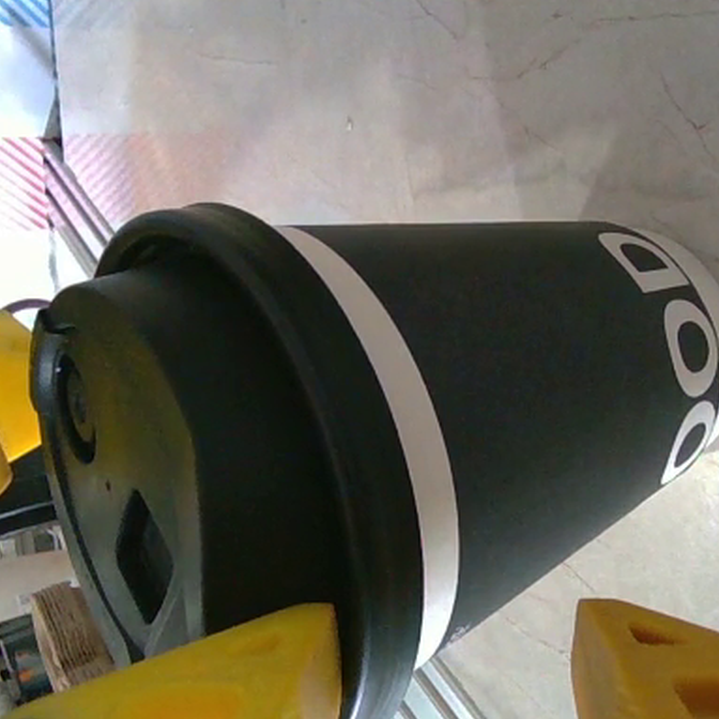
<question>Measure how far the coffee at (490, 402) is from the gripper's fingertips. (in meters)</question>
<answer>About 0.032 meters</answer>
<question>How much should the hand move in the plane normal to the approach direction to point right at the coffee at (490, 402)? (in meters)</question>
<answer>Right 0.005 meters, up 0.023 meters</answer>
